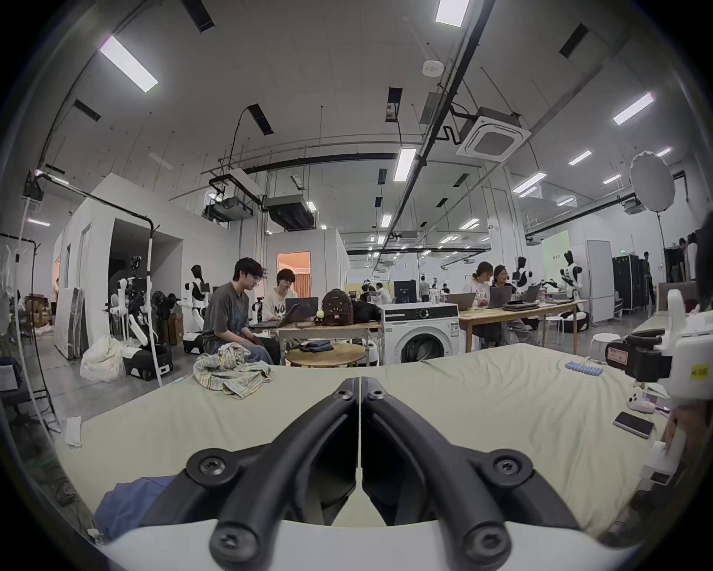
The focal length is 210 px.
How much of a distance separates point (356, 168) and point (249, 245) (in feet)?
13.922

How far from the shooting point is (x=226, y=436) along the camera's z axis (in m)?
0.404

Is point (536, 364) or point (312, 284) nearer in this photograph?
point (536, 364)

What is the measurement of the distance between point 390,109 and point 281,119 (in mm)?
2678

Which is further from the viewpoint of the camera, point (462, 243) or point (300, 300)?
point (462, 243)

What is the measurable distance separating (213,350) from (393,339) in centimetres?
141.3

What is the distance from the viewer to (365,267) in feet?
28.127

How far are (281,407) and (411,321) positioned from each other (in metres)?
1.099

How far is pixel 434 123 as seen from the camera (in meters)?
2.658

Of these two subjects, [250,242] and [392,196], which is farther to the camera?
[392,196]

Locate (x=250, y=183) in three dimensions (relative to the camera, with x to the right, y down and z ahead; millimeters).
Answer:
(-2292, -2208, 3860)

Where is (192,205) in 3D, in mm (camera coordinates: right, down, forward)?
(-5119, -2537, 5007)

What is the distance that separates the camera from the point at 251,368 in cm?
82.8

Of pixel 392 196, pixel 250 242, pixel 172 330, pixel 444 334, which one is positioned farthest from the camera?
pixel 392 196

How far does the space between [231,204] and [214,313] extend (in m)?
4.591

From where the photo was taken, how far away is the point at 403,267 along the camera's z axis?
28.213 feet

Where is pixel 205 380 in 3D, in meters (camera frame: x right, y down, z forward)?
(-0.644, 0.403, 0.691)

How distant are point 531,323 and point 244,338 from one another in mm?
4704

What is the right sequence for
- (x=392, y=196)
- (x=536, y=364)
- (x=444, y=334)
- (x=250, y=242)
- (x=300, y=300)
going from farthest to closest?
(x=392, y=196) → (x=250, y=242) → (x=300, y=300) → (x=444, y=334) → (x=536, y=364)

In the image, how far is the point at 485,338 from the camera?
2088mm

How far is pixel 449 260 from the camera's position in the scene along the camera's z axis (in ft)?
27.483

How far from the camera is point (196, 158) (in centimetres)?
445.7

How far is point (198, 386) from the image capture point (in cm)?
66.8
